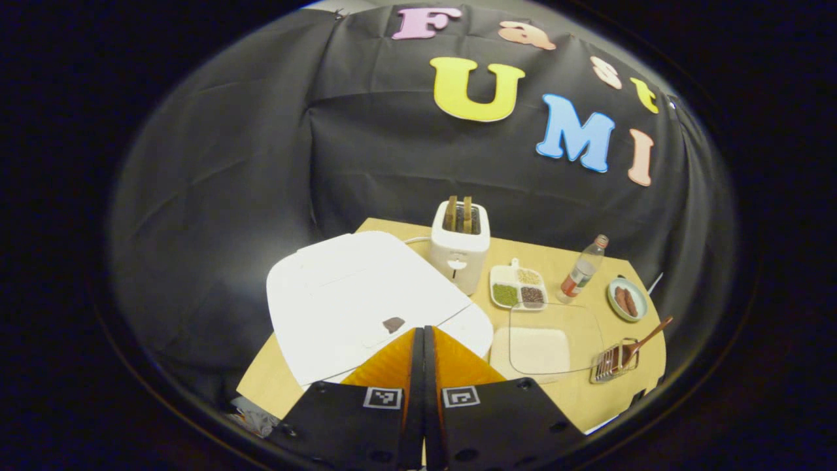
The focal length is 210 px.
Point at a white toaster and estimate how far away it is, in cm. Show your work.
Location: (458, 249)
Edges: (430, 245), (486, 251)
Apparent size = √((486 - 430)² + (251 - 245)²) = 56 px
Real size ≈ 12.5 cm
Depth = focal length × real size / apparent size = 210 × 12.5 / 56 = 46.9 cm
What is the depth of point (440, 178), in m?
0.792
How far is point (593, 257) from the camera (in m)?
0.394
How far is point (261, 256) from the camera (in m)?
0.702
